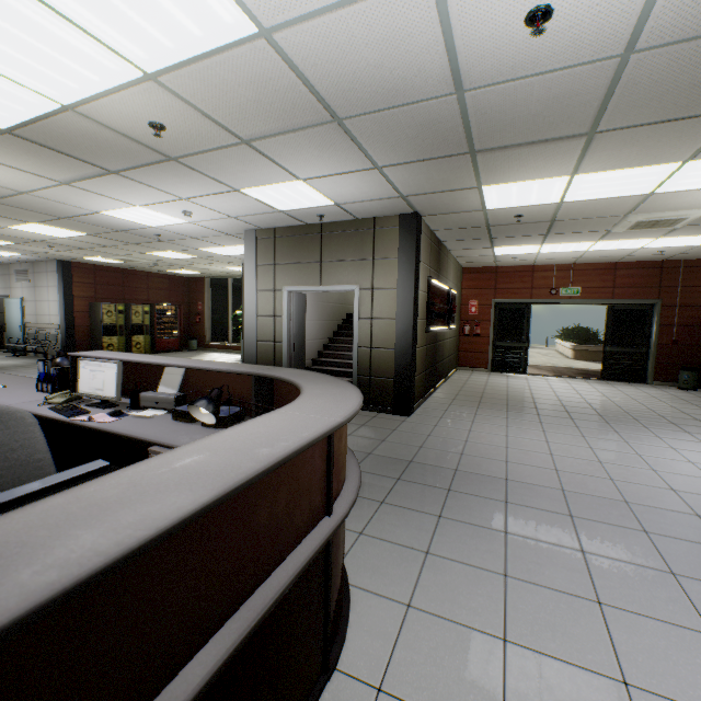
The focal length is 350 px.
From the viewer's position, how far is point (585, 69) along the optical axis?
7.62ft

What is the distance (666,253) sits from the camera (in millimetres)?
8266

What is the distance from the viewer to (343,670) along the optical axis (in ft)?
5.30

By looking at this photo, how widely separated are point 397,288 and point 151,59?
4.10m

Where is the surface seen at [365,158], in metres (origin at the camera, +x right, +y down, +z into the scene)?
(0.16, -2.02, 3.69)

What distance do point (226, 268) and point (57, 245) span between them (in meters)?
4.84

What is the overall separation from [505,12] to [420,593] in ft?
10.9

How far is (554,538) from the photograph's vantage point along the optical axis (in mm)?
2639

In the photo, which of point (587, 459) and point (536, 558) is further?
point (587, 459)

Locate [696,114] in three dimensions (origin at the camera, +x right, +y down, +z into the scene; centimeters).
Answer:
(275, -188, 279)

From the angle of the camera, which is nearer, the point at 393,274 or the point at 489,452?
the point at 489,452

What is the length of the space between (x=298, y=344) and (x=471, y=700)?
596 cm

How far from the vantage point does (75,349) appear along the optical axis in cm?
1195

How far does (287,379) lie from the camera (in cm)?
233

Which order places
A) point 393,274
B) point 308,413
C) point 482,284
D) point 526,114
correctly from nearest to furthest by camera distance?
point 308,413 < point 526,114 < point 393,274 < point 482,284

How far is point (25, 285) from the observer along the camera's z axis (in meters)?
12.5

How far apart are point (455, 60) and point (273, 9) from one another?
1.17 meters

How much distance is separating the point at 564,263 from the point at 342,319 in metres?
6.56

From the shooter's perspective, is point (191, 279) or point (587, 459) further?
point (191, 279)

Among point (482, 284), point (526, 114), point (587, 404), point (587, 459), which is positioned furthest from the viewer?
point (482, 284)

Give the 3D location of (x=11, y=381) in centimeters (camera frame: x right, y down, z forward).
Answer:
(-400, 37, 413)

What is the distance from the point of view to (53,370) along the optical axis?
355 centimetres

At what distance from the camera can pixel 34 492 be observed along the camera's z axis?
0.83 metres
